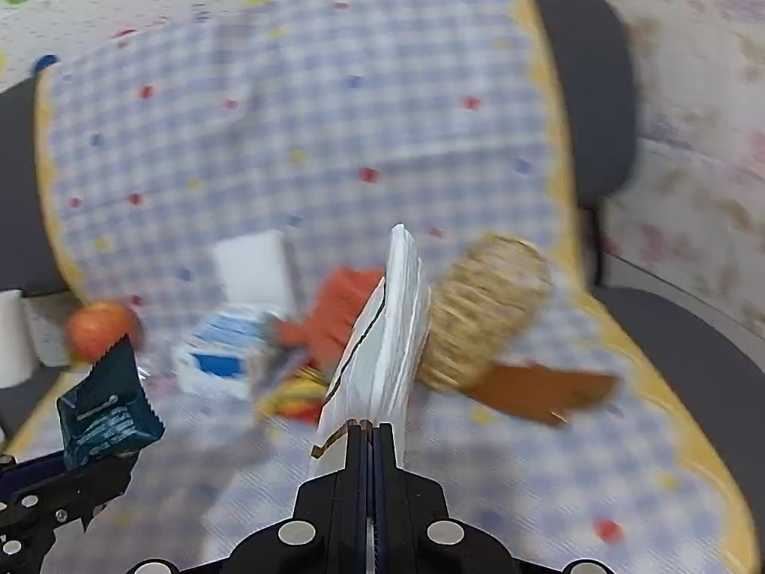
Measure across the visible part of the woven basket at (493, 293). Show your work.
True size ≈ 6.8 cm
Edges: (441, 280), (509, 342)
Size in pixels = √((509 - 441)² + (342 - 280)²) = 92 px
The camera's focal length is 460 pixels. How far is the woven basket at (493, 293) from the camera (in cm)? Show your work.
Distance = focal length · true size / size in pixels = 460 · 6.8 / 92 = 34.0 cm
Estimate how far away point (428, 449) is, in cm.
29.3
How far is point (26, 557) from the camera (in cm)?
9.9
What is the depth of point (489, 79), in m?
0.41
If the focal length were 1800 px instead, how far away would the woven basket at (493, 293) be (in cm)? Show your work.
Distance = focal length · true size / size in pixels = 1800 · 6.8 / 92 = 133.0 cm
